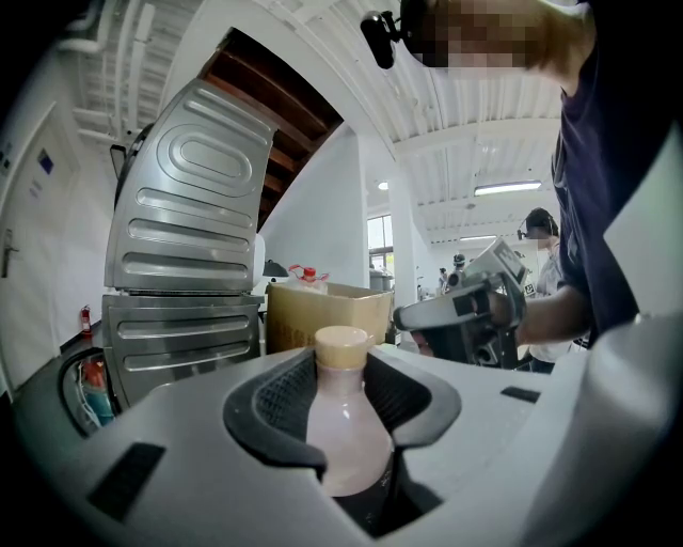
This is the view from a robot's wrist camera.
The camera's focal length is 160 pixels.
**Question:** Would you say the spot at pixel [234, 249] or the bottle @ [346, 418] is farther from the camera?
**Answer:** spot at pixel [234, 249]

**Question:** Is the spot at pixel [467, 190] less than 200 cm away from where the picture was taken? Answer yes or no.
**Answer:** No

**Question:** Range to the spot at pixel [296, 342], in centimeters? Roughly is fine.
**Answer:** 72

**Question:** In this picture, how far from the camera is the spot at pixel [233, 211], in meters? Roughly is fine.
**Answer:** 0.48

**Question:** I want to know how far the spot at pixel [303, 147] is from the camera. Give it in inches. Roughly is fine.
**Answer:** 53

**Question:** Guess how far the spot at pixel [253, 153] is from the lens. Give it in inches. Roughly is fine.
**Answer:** 21

